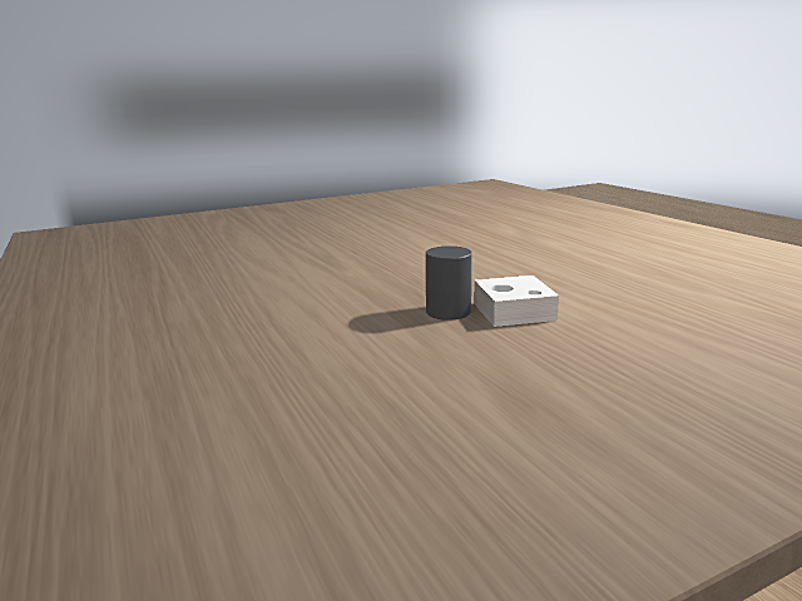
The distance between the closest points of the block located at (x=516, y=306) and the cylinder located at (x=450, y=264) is 1.0 centimeters.
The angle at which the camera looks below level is 20 degrees.
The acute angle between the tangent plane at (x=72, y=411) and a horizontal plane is 0 degrees.
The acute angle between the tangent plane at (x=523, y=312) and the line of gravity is 0 degrees.
